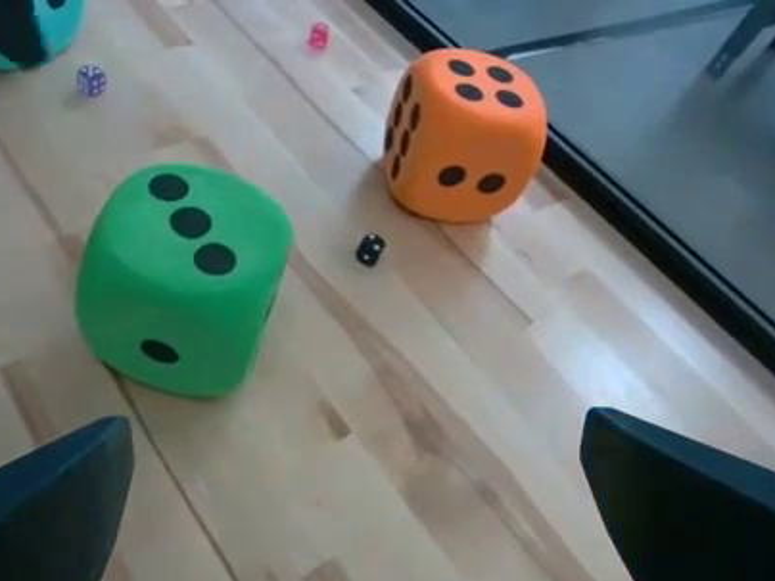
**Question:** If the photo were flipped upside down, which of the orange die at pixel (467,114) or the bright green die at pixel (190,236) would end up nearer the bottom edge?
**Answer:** the orange die

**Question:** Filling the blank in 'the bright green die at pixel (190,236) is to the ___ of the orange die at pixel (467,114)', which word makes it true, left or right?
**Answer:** left

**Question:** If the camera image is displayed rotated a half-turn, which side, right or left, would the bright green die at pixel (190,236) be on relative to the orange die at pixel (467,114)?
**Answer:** right

